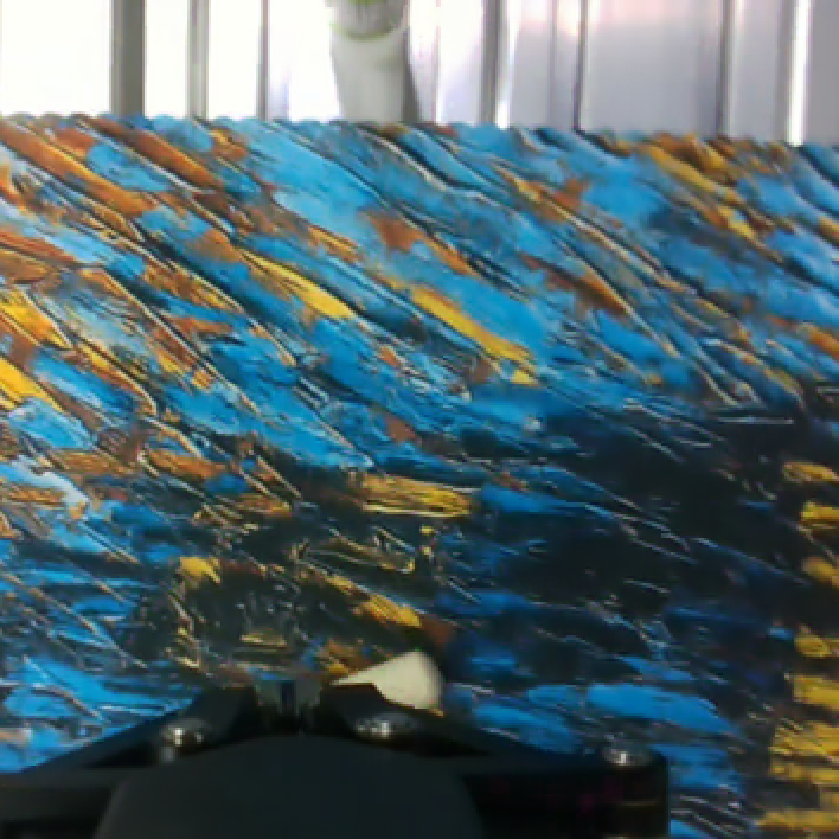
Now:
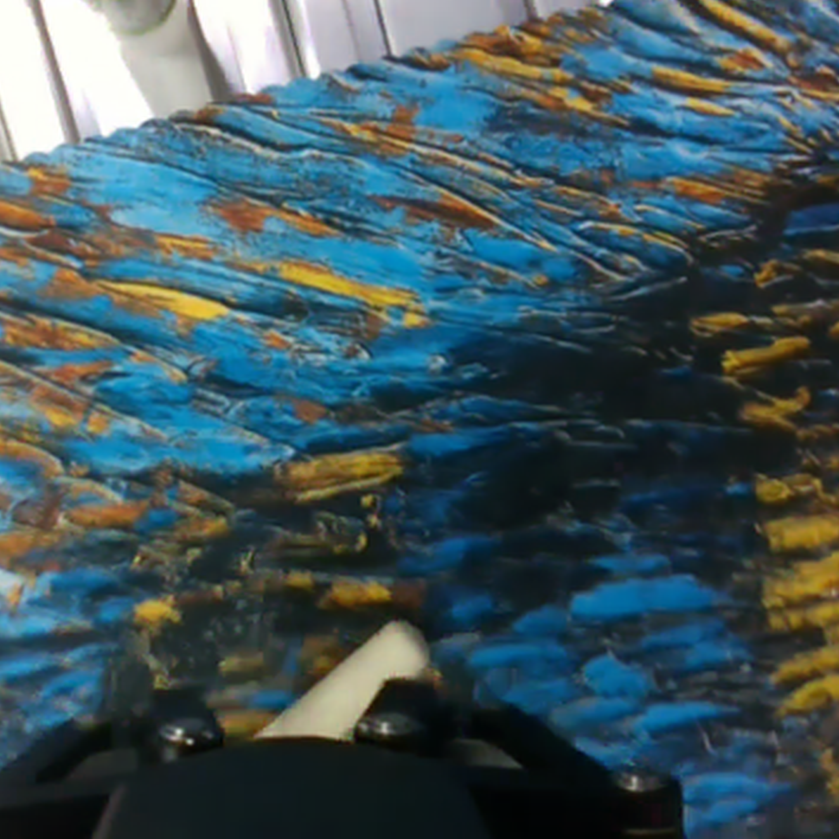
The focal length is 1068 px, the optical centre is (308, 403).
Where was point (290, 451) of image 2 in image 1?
[368, 462]
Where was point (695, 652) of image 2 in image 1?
[691, 774]
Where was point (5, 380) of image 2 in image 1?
[131, 314]
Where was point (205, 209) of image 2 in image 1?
[361, 216]
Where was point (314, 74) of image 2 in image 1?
[502, 124]
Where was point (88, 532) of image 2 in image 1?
[161, 476]
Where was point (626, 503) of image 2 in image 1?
[670, 613]
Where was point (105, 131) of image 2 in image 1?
[293, 117]
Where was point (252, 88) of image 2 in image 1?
[440, 119]
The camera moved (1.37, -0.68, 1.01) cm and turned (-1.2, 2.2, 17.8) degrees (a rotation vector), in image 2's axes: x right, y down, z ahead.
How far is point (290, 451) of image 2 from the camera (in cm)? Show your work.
Same point in image 1: (368, 462)
Lens distortion: small
Without the rotation = (368, 462) rotated by (1.2, -2.2, -17.8) degrees = (339, 425)
Parallax in x = 339 - 290 = 49 px
Pixels from centre = 339 - 308 = 31 px
Depth = (focal length × move right - pixels from centre × move ahead) / parallax = (1068 × 1.37 - 31 × 1.01) / 49 = (1463.16 - 31.31) / 49 = 1431.85 / 49 = 29.2 cm
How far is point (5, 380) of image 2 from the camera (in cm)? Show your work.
Same point in image 1: (131, 314)
Lens distortion: small
Without the rotation = (131, 314) rotated by (1.2, -2.2, -17.8) degrees = (67, 356)
Parallax in x = 67 - 5 = 62 px
Pixels from centre = 67 - 308 = -241 px
Depth = (focal length × move right - pixels from centre × move ahead) / parallax = (1068 × 1.37 - (-241) × 1.01) / 62 = (1463.16 - (-243.41)) / 62 = 1706.57 / 62 = 27.5 cm
